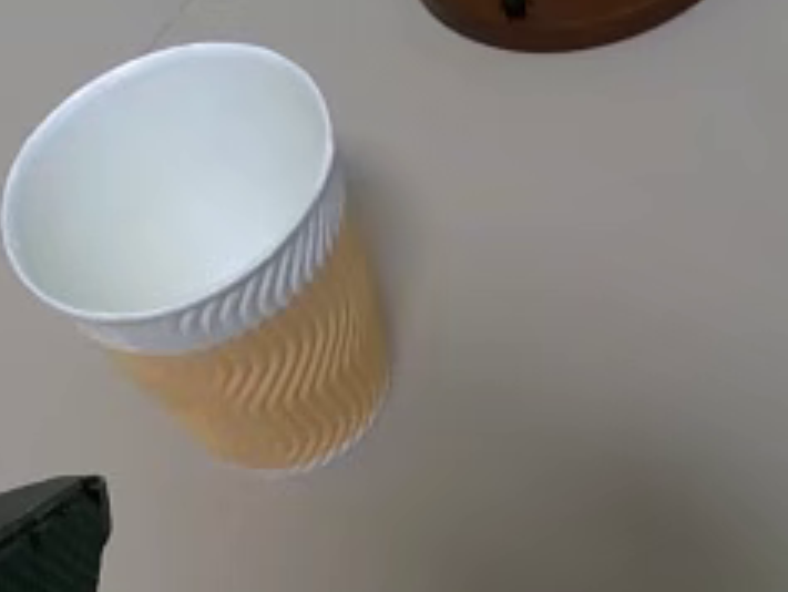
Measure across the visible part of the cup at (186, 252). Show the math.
Physical size ≈ 9.7 cm
Endpoints: (132, 62), (249, 468)
Apparent size = √((249 - 132)² + (468 - 62)²) = 423 px
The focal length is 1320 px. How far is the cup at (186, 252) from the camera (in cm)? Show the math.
Depth = focal length × physical size / apparent size = 1320 × 9.7 / 423 = 30.3 cm
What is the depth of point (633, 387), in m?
0.313
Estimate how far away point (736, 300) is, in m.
0.315
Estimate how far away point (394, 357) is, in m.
0.336
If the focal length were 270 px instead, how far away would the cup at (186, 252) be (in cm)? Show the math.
Depth = focal length × physical size / apparent size = 270 × 9.7 / 423 = 6.2 cm
